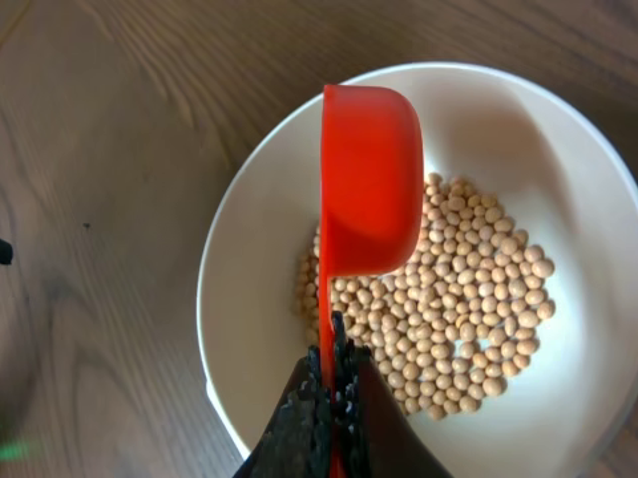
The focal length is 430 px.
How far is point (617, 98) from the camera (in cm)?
22.8
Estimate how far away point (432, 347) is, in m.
0.194
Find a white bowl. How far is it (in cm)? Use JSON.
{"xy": [508, 138], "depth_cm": 16.7}
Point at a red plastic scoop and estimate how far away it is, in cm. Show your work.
Location: (372, 181)
Opposite edges: (321, 236), (416, 238)
Apparent size = √((416 − 321)² + (238 − 236)²) = 95 px
Physical size ≈ 2.6 cm
Distance = focal length × physical size / apparent size = 430 × 2.6 / 95 = 11.8 cm
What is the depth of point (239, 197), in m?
0.202
